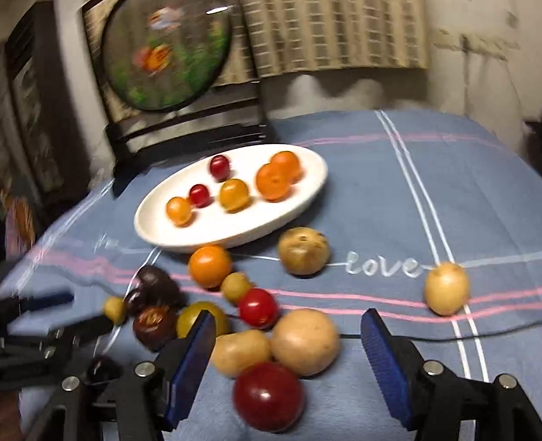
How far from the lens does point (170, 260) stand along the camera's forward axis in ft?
0.950

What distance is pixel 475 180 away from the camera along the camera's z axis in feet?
0.897

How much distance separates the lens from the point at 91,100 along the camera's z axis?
1222 mm

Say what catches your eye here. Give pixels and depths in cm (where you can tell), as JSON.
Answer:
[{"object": "thin black cable", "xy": [515, 330]}, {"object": "white plate", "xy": [253, 222]}, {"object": "lone tan fruit", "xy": [447, 288], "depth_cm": 15.4}, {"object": "black stand", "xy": [169, 65], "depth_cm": 43.6}]

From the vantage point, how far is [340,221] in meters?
0.279

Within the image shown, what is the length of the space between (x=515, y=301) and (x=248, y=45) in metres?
0.501

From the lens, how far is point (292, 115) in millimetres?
1100

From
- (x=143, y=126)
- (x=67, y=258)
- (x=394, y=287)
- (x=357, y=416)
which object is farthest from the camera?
(x=143, y=126)

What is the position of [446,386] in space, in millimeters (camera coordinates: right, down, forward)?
(50, 47, 55)

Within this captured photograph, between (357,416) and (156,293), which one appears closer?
(357,416)

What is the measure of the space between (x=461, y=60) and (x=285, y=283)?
1.131m

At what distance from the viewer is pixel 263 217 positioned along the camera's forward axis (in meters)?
0.311

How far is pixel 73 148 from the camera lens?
49.21 inches

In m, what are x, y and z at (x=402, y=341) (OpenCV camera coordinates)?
(0.047, 0.043, 0.082)

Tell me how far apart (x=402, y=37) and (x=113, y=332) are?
42.27 inches

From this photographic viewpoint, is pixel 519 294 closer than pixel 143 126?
Yes

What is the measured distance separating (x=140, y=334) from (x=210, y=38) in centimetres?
46.7

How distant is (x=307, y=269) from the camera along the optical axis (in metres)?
0.223
